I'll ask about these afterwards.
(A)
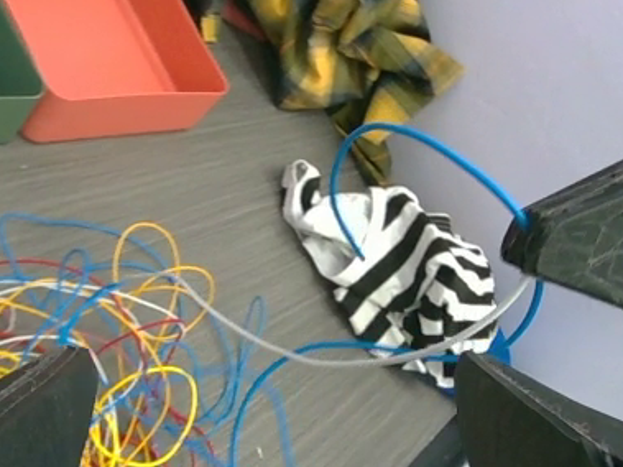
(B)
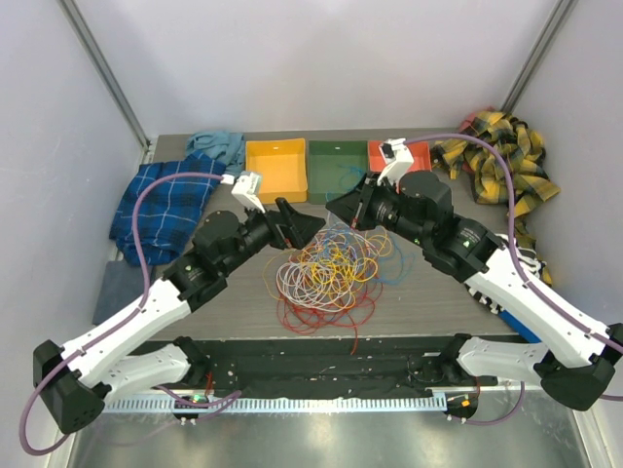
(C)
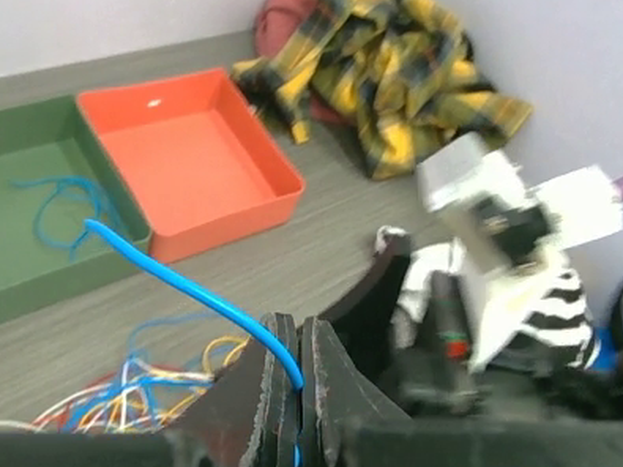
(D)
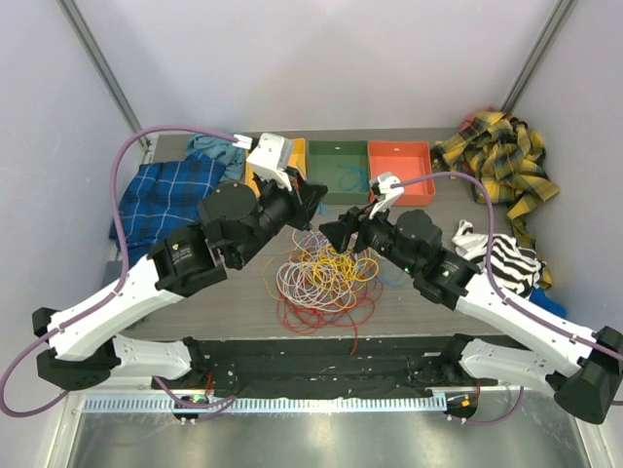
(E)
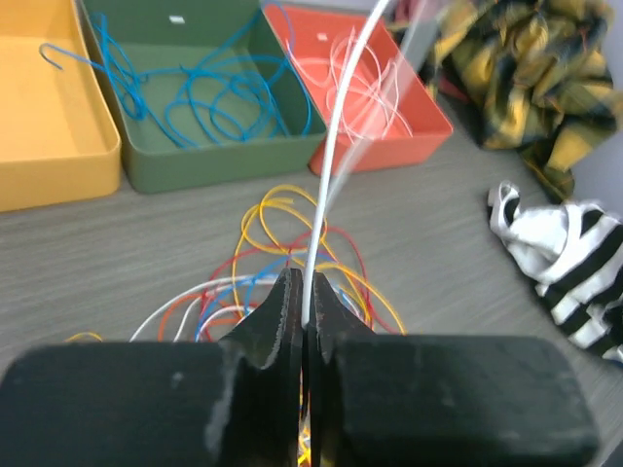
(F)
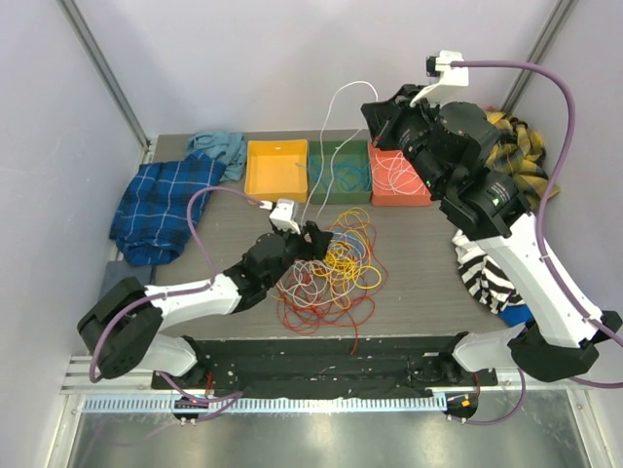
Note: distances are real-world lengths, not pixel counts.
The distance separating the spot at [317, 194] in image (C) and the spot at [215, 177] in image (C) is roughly 12.8 centimetres.
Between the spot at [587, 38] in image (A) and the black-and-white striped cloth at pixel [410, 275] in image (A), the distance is 30.9 centimetres.
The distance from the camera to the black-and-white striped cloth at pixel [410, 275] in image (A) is 62.0 centimetres.
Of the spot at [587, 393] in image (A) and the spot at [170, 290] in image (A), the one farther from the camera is the spot at [587, 393] in image (A).
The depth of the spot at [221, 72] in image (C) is 75.2 centimetres.
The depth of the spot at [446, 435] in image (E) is 3.0 centimetres.
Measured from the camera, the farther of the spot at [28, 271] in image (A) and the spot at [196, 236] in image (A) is the spot at [196, 236] in image (A).
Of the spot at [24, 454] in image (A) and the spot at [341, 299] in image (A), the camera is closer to the spot at [24, 454] in image (A).
